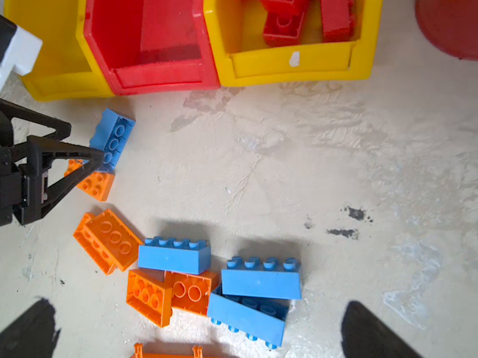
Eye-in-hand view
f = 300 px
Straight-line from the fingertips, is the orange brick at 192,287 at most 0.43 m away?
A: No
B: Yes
B

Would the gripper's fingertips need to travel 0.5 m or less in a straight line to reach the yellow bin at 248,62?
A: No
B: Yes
B

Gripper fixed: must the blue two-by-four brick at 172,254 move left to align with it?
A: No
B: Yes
A

